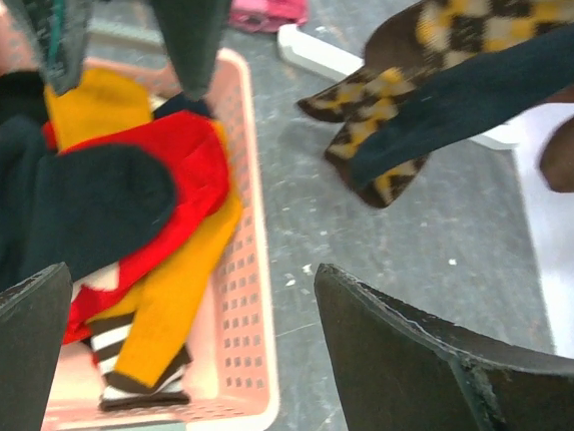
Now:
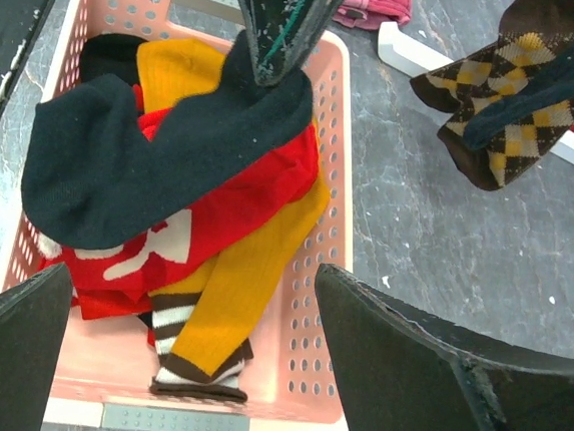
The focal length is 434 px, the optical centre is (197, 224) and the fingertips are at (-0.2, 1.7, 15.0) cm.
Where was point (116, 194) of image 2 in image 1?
[40, 239]
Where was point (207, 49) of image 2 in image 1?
[114, 76]
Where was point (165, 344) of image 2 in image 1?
[108, 364]
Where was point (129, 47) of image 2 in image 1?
[36, 82]
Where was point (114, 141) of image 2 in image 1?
[30, 186]
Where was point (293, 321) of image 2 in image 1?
[224, 322]
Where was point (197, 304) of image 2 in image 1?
[133, 322]
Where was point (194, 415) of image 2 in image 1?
[137, 429]
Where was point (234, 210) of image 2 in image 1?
[156, 234]
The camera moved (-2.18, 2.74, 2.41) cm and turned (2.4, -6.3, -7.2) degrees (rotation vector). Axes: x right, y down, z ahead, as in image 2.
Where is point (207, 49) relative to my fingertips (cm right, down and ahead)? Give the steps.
Match in image 1: (114, 76)
Lens distortion: small
Corrected for the turn = (114, 76) rotated by (-2.4, 6.3, 7.2) degrees = (181, 92)
Disparity in y = 92 - 49 = 43 px
Pixels from centre = 92 - 224 = -132 px
Depth = (focal length × move down - pixels from centre × move ahead) / disparity = (434 × 2.74 - (-132) × 2.41) / 43 = (1189.16 - (-318.12)) / 43 = 1507.28 / 43 = 35.1 cm
Right of the camera = (x - centre x) × depth / focal length = (207 - 197) × 35.1 / 434 = 0.8 cm
Down from the camera = (y - centre y) × depth / focal length = (49 - 224) × 35.1 / 434 = -14.2 cm
Offset = (right, down, depth) - fingertips = (0.8, -14.2, 35.1) - (-0.2, 1.7, 15.0) = (1.0, -15.9, 20.1) cm
Between the fingers? no
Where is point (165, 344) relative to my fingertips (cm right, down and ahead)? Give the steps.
Match in image 1: (108, 364)
Lens distortion: small
Corrected for the turn = (108, 364) rotated by (-2.4, 6.3, 7.2) degrees = (138, 372)
Disparity in y = 372 - 344 = 28 px
Pixels from centre = 372 - 224 = 148 px
Depth = (focal length × move down - pixels from centre × move ahead) / disparity = (434 × 2.74 - 148 × 2.41) / 28 = (1189.16 - 356.68) / 28 = 832.48 / 28 = 29.7 cm
Right of the camera = (x - centre x) × depth / focal length = (165 - 197) × 29.7 / 434 = -2.2 cm
Down from the camera = (y - centre y) × depth / focal length = (344 - 224) × 29.7 / 434 = 8.2 cm
Offset = (right, down, depth) - fingertips = (-2.2, 8.2, 29.7) - (-0.2, 1.7, 15.0) = (-2.0, 6.5, 14.7) cm
Between the fingers? no
